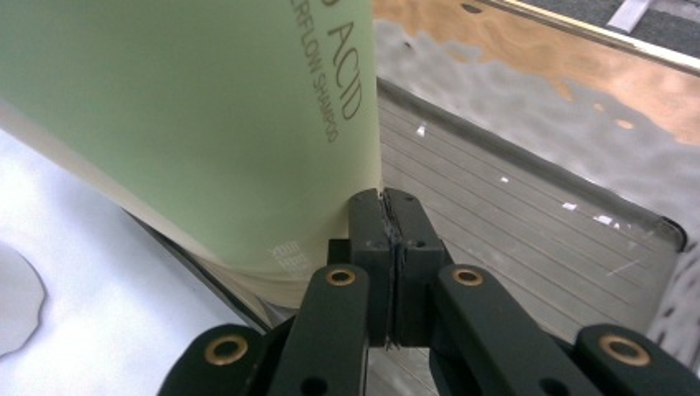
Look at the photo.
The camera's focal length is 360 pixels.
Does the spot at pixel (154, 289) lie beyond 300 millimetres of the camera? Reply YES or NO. NO.
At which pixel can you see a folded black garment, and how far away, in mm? I can't see the folded black garment here.
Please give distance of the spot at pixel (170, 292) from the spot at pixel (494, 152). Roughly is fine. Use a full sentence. Measured in 3D, the distance from the spot at pixel (170, 292) to the spot at pixel (494, 152) is 186 millimetres.
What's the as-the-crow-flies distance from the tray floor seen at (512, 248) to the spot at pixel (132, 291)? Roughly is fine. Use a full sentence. Measured in 3D, the distance from the tray floor seen at (512, 248) to the spot at pixel (132, 291) is 193 millimetres.
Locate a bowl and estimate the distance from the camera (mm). This photo doesn't show any bowl.
